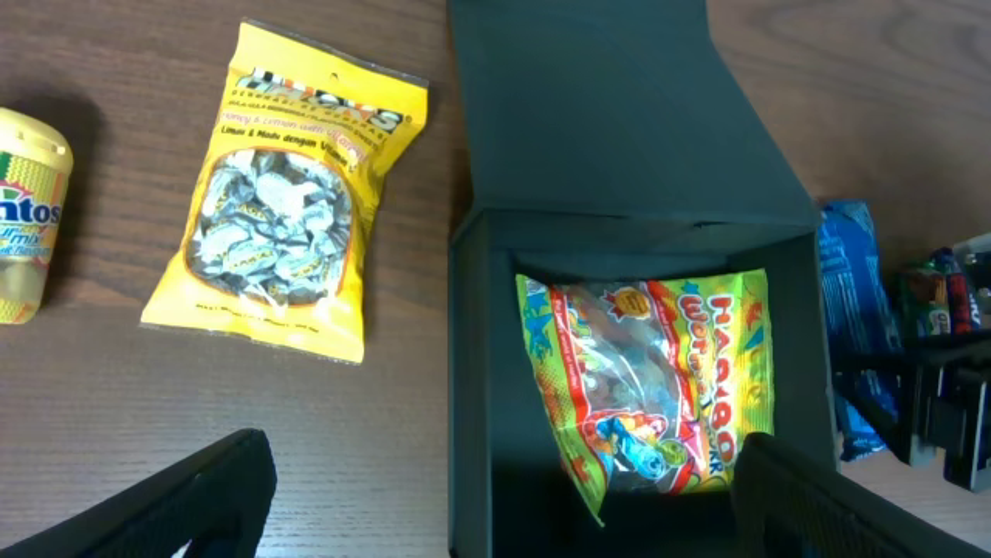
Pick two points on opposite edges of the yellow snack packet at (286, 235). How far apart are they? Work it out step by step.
Real span ≈ 15.6 cm
Edges: (251, 338), (347, 57)
Span in pixels = sqrt((347 - 251)^2 + (338 - 57)^2) = 297 px
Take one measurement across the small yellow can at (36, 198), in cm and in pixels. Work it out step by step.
Real span ≈ 8.6 cm
Edges: (36, 120), (36, 310)
Span in pixels = 310 - 120 = 190 px
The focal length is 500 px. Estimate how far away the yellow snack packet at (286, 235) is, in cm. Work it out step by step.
Distance = focal length * real span / span in pixels = 500 * 15.6 / 297 = 26.3 cm
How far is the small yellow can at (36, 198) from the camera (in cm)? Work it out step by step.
Distance = focal length * real span / span in pixels = 500 * 8.6 / 190 = 22.6 cm
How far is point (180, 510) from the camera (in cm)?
7.1
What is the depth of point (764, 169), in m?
0.294
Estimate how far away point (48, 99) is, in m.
0.263
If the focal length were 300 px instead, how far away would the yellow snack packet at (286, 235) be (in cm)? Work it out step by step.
Distance = focal length * real span / span in pixels = 300 * 15.6 / 297 = 15.8 cm
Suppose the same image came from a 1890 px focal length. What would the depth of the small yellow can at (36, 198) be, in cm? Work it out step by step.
Distance = focal length * real span / span in pixels = 1890 * 8.6 / 190 = 85.5 cm
